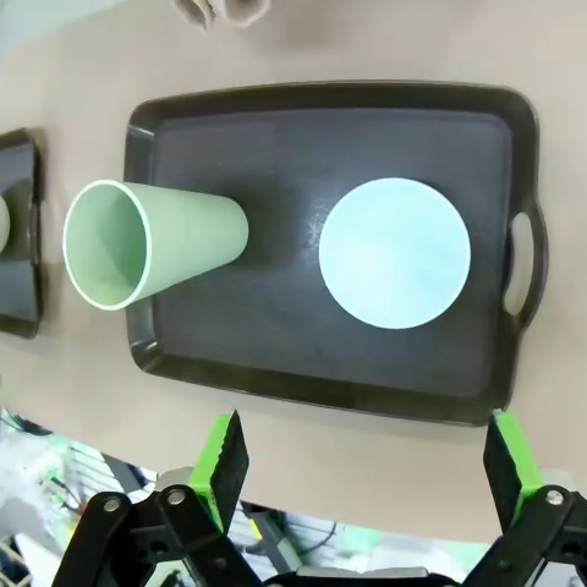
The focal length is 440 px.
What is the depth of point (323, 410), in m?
0.432
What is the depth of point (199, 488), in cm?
10.2
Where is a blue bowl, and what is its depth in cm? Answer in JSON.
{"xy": [395, 252], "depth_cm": 32.8}
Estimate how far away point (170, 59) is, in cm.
39.0
